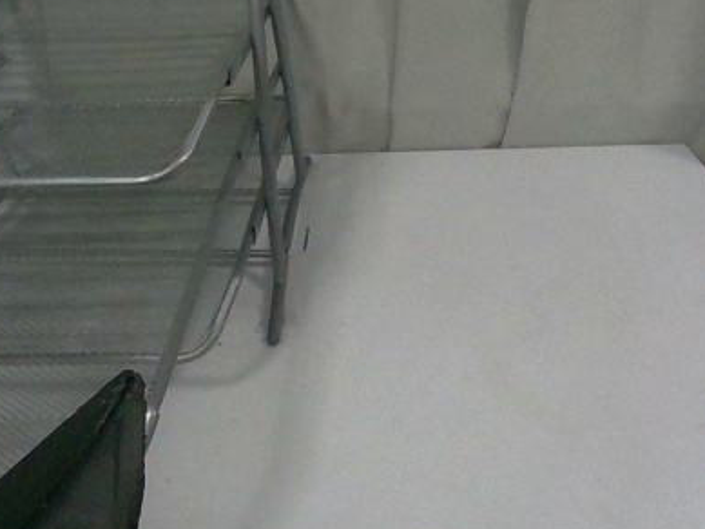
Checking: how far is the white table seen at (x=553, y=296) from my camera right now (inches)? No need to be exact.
about 21 inches
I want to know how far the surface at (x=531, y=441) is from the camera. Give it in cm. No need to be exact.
about 43 centimetres
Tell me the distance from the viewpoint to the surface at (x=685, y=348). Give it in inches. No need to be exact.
about 19 inches
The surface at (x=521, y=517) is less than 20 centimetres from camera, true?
no
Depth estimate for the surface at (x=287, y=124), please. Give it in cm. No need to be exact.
about 65 centimetres
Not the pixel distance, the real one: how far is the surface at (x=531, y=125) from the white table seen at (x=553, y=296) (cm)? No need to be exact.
about 23 centimetres
